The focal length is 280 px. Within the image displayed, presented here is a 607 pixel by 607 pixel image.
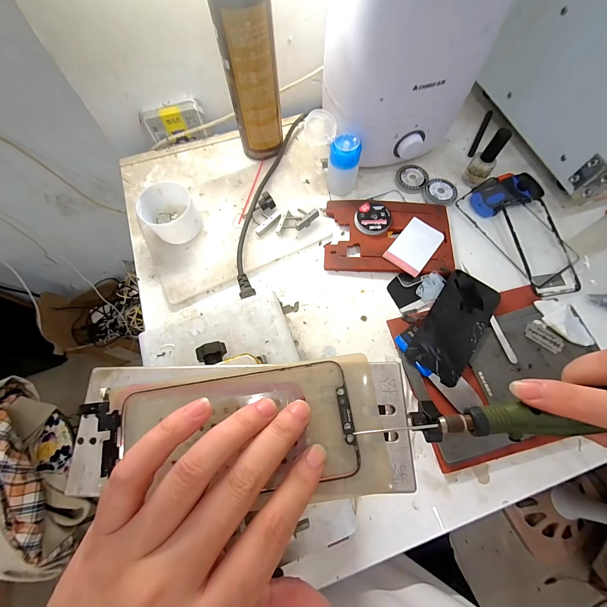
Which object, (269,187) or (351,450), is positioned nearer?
(351,450)

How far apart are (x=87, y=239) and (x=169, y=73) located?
61.4 cm

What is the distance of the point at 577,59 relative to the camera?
0.340 metres

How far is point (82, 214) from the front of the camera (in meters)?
0.757

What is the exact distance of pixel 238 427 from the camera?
143mm

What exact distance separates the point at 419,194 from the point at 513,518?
1.058 m

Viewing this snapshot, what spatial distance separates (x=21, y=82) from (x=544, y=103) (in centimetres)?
82.8

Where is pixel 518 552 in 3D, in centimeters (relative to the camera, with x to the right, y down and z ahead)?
(64.4, 74.5, 85.2)

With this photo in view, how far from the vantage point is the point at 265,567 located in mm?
120

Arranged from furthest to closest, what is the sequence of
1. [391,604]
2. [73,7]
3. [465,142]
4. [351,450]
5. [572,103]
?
[465,142], [572,103], [73,7], [391,604], [351,450]

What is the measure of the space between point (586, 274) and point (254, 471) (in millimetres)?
457

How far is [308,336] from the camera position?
13.82 inches

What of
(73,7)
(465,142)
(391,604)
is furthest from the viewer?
(465,142)

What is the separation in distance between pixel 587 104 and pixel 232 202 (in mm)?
461

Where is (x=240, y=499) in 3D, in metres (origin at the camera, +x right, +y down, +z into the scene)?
(-0.028, 0.087, 0.127)

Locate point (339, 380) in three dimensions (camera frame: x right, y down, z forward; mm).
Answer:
(23, 50, 183)

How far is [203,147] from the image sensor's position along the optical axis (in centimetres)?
45.7

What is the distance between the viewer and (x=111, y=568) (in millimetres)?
117

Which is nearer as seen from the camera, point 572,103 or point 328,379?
point 328,379

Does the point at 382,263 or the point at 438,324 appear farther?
the point at 382,263

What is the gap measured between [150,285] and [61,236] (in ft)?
1.900

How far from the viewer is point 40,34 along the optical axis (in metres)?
0.323

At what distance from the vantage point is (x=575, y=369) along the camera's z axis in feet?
0.555
